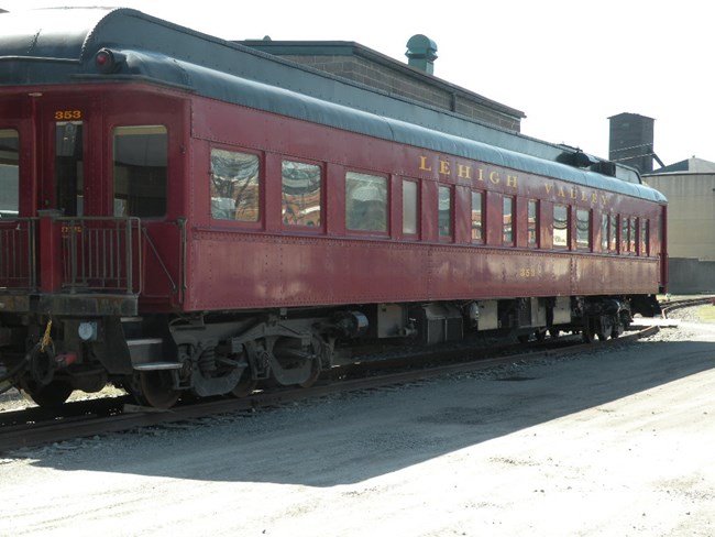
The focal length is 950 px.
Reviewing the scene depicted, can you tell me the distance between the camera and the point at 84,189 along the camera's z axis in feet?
30.3

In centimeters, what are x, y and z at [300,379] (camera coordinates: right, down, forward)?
(-67, 131, 1123)

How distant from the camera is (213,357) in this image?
965cm

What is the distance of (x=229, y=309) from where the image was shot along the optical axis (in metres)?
9.56

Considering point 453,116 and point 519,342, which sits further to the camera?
point 519,342

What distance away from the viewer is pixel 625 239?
2022 centimetres

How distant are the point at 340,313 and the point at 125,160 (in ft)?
12.0

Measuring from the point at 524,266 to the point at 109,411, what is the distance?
7973mm

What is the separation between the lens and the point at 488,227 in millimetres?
14609

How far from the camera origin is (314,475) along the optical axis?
7070 millimetres

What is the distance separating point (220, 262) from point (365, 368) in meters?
5.54

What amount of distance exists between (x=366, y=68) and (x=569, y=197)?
7.55 metres

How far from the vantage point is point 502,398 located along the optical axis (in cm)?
1132

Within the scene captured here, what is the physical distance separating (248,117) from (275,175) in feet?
2.35

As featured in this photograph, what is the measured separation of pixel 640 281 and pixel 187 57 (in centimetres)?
1420

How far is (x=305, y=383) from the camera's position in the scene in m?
11.4

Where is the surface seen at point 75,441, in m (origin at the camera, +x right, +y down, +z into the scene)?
(-2.47, 1.52, 8.30)

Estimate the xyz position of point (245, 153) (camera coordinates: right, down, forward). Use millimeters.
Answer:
(-1145, -1179, 9719)

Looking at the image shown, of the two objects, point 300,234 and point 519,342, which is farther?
point 519,342

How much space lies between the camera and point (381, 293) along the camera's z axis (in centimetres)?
1203

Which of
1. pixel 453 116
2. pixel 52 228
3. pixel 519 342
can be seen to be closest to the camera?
pixel 52 228

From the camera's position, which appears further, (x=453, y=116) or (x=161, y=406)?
(x=453, y=116)

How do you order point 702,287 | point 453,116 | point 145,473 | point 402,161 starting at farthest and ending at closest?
point 702,287 > point 453,116 > point 402,161 > point 145,473
